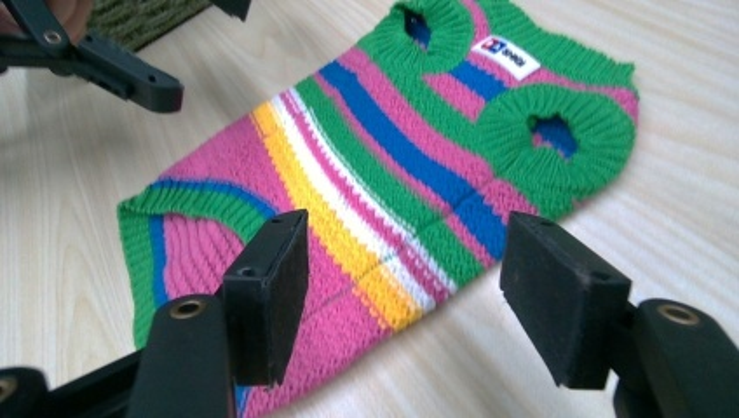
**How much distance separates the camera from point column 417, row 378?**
14.6 cm

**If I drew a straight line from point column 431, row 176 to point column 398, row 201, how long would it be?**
1.9 cm

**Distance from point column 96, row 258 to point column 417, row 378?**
19.7 cm

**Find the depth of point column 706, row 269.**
13.9 cm

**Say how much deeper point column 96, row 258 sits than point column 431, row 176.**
4.5 cm

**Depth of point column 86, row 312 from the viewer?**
20.4 cm

